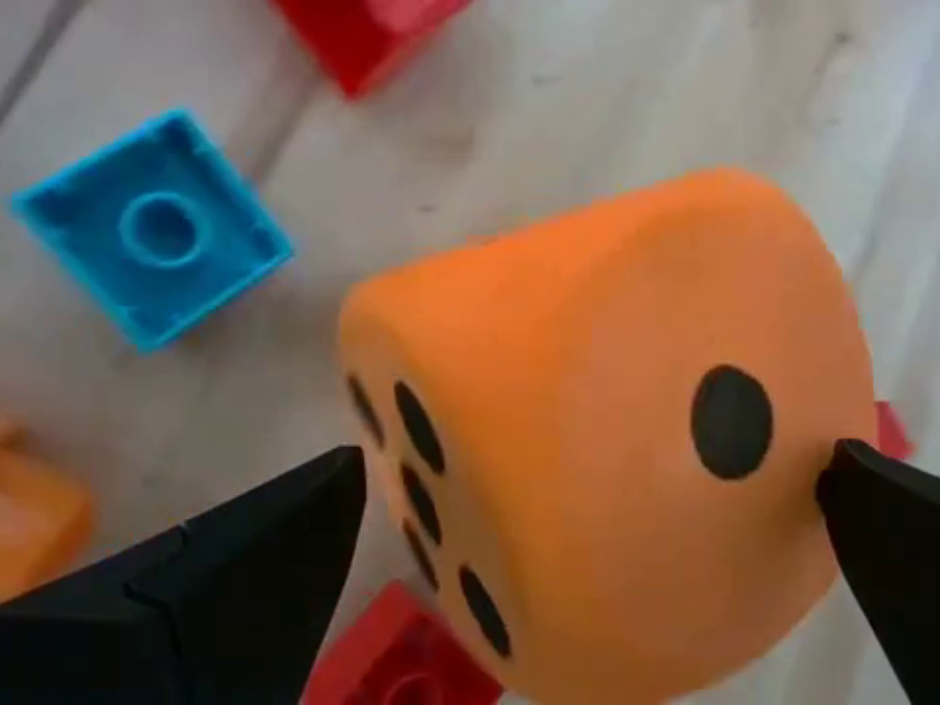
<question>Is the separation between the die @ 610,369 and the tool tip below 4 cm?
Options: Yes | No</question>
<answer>Yes</answer>
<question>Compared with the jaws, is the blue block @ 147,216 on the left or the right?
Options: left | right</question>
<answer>left</answer>
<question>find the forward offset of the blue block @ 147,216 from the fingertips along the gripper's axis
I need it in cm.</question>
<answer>1.7 cm</answer>
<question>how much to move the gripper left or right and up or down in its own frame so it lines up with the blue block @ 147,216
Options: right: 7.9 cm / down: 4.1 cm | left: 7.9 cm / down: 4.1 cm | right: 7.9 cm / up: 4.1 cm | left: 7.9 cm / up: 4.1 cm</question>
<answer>left: 7.9 cm / up: 4.1 cm</answer>
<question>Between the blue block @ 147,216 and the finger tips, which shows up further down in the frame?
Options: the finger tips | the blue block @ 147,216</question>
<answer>the finger tips</answer>
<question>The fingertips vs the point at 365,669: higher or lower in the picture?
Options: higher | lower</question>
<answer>higher</answer>
